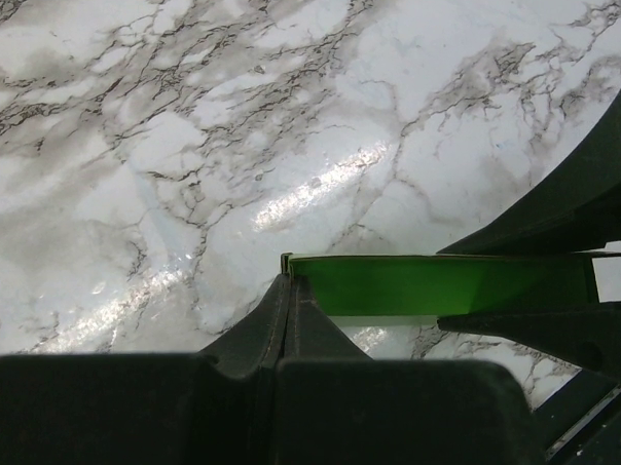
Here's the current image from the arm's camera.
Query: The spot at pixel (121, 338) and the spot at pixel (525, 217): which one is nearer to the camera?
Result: The spot at pixel (525, 217).
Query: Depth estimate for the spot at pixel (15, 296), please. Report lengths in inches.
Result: 8.1 inches.
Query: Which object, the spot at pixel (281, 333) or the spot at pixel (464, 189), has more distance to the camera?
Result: The spot at pixel (464, 189).
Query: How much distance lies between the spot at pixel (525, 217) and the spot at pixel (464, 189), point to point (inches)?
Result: 5.5 inches.
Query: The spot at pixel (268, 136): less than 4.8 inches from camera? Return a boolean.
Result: False
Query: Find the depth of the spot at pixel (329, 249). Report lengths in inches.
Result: 9.5 inches.
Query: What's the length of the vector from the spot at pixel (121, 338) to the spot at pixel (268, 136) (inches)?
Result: 5.6 inches.
